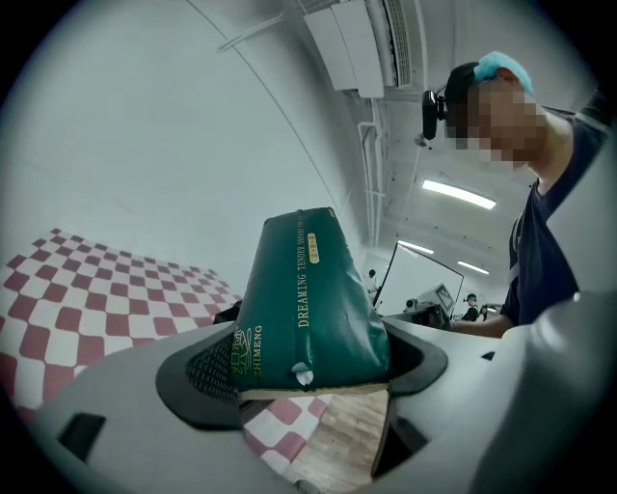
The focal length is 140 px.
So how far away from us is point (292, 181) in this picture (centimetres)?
about 136.9 centimetres

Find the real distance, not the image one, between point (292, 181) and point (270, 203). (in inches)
about 13.7 inches

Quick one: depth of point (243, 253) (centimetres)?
about 114.6 centimetres

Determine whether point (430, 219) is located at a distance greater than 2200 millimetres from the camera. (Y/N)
Y

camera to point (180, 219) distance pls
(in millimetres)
about 665 millimetres

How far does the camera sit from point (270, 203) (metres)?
about 1.224 metres

